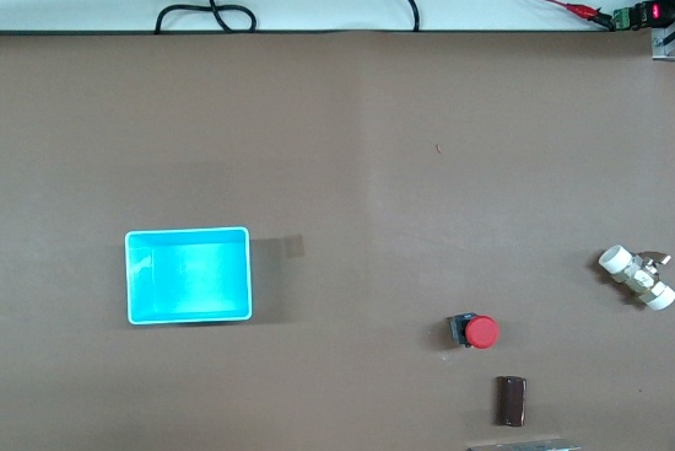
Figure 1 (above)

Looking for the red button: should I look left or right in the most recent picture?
right

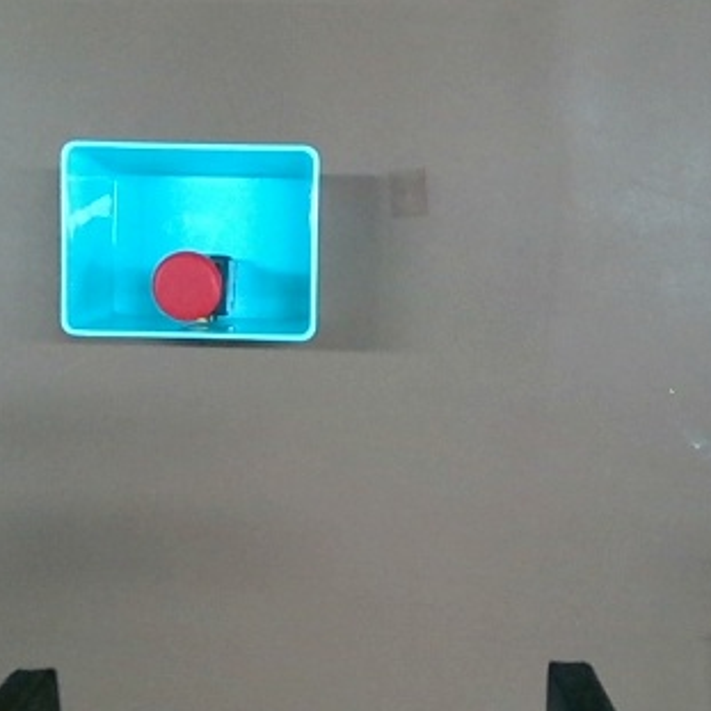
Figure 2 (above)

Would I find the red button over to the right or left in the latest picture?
left

